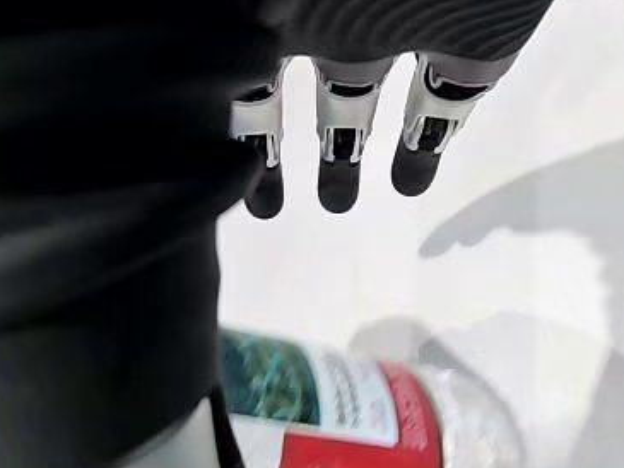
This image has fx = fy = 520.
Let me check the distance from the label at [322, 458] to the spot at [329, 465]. Approx. 0.5 cm.
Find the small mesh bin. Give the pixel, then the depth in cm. Not in this picture.
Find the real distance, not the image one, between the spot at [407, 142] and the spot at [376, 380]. Approx. 6.4 cm.
